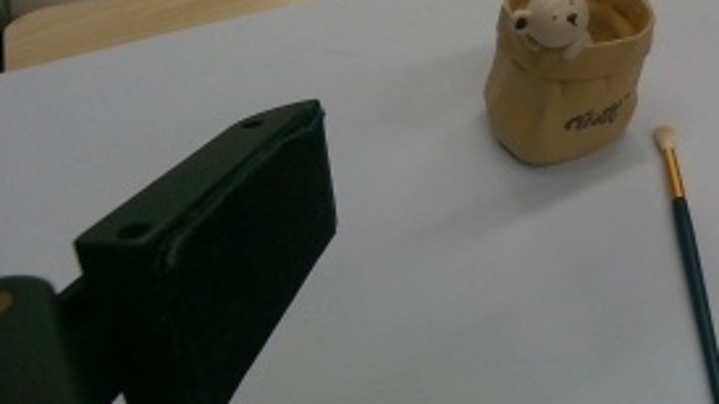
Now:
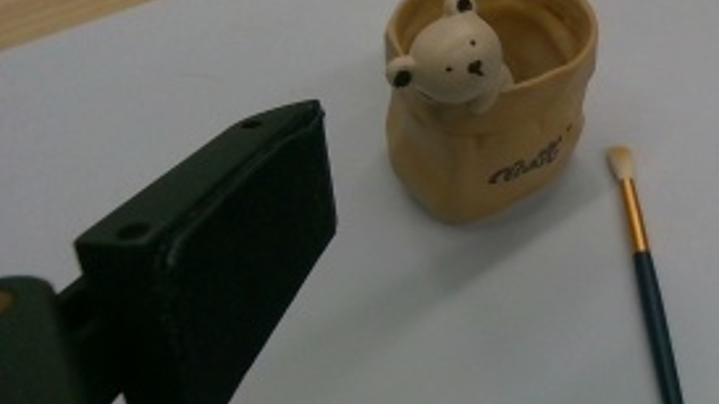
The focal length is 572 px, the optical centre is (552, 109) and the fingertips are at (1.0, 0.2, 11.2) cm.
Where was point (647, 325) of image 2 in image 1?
[682, 250]
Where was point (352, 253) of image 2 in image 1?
[443, 181]
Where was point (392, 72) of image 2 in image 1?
[513, 20]
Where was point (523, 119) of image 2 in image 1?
[596, 74]
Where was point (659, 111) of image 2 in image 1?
[697, 107]
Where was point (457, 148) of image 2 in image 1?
[546, 91]
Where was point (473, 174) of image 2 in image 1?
[555, 116]
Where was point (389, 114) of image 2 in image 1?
[489, 78]
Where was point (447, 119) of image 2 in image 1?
[543, 64]
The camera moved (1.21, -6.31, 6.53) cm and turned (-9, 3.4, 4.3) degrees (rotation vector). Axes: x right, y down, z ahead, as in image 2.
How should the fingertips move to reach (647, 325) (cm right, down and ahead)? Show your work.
Match in image 1: (682, 250)
Lens distortion: small
Corrected for the turn = (682, 250) rotated by (9, -3.4, -4.3) degrees = (651, 148)
Disparity in y = 148 - 325 = -177 px
Pixels from centre = 148 - 109 = 39 px
Depth = (focal length * move down - pixels from centre * move ahead) / disparity = (572 * (-6.31) - 39 * 6.53) / (-177) = (-3609.32 - 254.67) / (-177) = -3863.99 / (-177) = 21.8 cm
Right of the camera = (x - centre x) * depth / focal length = (647 - 552) * 21.8 / 572 = 3.6 cm
Down from the camera = (y - centre y) * depth / focal length = (325 - 109) * 21.8 / 572 = 8.2 cm
From the fingertips = (right, down, depth) - fingertips = (3.6, 8.2, 21.8) - (1.0, 0.2, 11.2) = (2.6, 8.0, 10.6) cm
Would closing now pinch that exact spot? no
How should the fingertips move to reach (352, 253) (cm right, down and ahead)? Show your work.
Match in image 1: (443, 181)
Lens distortion: small
Corrected for the turn = (443, 181) rotated by (9, -3.4, -4.3) degrees = (411, 100)
Disparity in y = 100 - 253 = -153 px
Pixels from centre = 100 - 109 = -9 px
Depth = (focal length * move down - pixels from centre * move ahead) / disparity = (572 * (-6.31) - (-9) * 6.53) / (-153) = (-3609.32 - (-58.77)) / (-153) = -3550.55 / (-153) = 23.2 cm
Right of the camera = (x - centre x) * depth / focal length = (352 - 552) * 23.2 / 572 = -8.1 cm
Down from the camera = (y - centre y) * depth / focal length = (253 - 109) * 23.2 / 572 = 5.8 cm
From the fingertips = (right, down, depth) - fingertips = (-8.1, 5.8, 23.2) - (1.0, 0.2, 11.2) = (-9.1, 5.6, 12.0) cm
Would closing now pinch that exact spot? no
